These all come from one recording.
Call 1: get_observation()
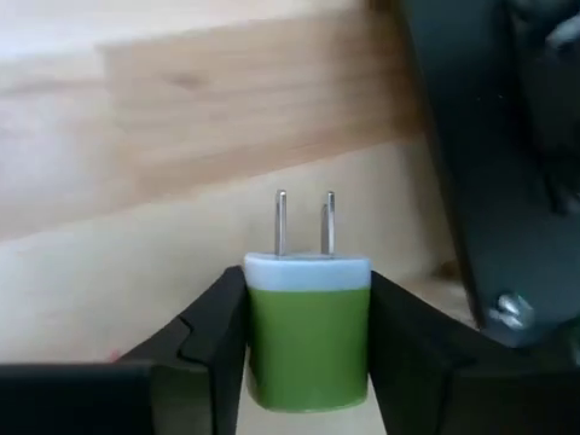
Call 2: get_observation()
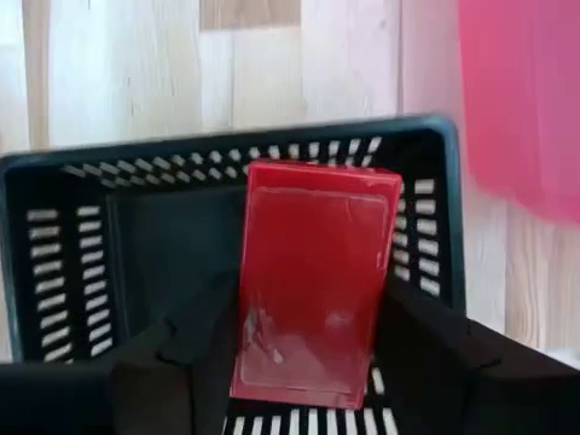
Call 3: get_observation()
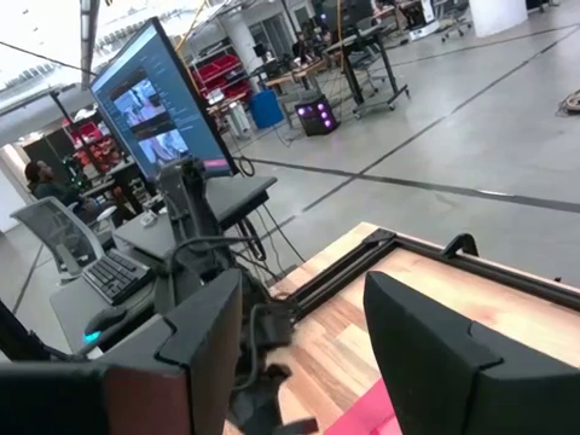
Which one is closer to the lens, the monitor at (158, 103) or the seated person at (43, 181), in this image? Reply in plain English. Should be the monitor.
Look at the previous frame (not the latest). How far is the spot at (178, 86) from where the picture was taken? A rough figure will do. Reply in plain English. Around 19 cm.
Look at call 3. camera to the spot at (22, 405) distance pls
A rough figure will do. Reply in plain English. About 3 cm from the camera.
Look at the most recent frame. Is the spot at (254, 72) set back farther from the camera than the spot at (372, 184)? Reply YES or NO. YES
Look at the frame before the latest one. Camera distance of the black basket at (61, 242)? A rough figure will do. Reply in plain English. Around 16 cm.
